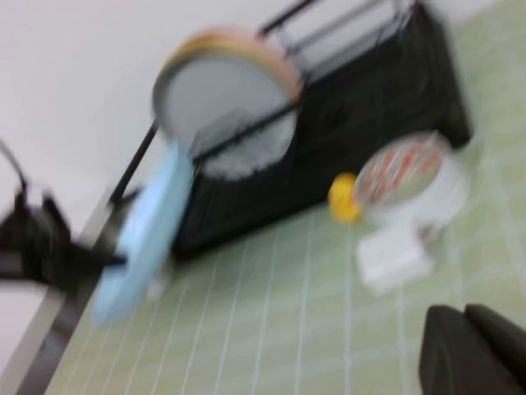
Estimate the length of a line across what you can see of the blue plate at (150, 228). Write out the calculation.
True span ≈ 19.0 cm
Edges: (110, 319), (184, 152)
Span in the image = √((184 - 110)² + (319 - 152)²) = 183 px
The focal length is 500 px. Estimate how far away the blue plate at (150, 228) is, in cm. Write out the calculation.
Depth = focal length × true span / span in the image = 500 × 19.0 / 183 = 51.9 cm
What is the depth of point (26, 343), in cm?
76.0
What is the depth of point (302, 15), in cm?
70.1
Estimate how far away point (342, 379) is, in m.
0.381
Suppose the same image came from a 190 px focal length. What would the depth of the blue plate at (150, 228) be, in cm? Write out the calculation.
Depth = focal length × true span / span in the image = 190 × 19.0 / 183 = 19.7 cm
